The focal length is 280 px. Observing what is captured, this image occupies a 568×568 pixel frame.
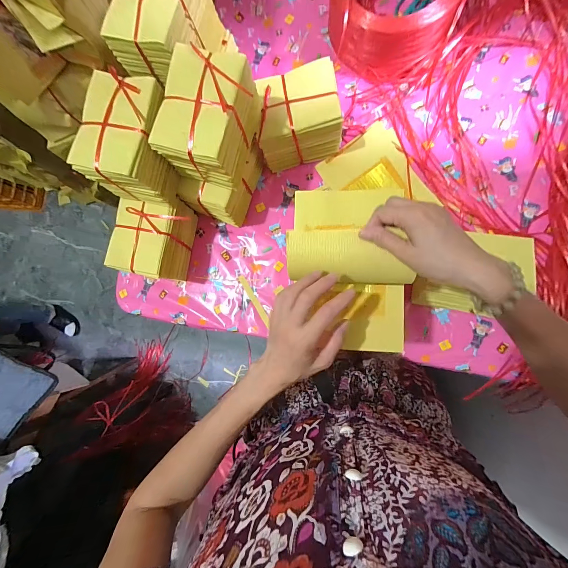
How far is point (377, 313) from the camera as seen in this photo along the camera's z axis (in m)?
0.407

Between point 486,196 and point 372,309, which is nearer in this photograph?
point 372,309

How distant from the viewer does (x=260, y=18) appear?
0.683 metres

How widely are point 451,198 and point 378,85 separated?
0.991ft

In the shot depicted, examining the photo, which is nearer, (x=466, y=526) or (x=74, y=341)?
(x=466, y=526)

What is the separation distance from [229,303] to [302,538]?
0.507 metres

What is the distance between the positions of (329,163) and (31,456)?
1.064 m

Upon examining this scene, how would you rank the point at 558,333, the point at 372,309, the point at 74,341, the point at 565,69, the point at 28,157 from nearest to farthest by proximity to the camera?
the point at 558,333 → the point at 372,309 → the point at 565,69 → the point at 28,157 → the point at 74,341

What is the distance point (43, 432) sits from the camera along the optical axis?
1.100 metres

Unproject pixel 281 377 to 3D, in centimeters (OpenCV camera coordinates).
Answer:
(-0.3, 11.3, 33.8)

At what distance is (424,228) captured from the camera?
284mm

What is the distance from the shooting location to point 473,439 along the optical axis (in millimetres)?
740

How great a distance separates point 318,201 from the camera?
1.368 feet

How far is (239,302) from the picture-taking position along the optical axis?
0.657 meters

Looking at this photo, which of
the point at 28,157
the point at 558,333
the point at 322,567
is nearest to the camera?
the point at 322,567

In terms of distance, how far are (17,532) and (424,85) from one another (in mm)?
1574

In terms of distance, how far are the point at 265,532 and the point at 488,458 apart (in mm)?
781

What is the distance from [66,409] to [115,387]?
229 mm

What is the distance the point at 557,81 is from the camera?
58.5 cm

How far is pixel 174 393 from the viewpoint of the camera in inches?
55.44

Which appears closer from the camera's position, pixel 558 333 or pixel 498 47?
pixel 558 333

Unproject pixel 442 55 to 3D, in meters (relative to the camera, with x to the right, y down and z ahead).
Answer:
(0.328, -0.473, 0.583)

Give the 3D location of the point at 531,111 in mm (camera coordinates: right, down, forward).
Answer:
(519, -361, 591)
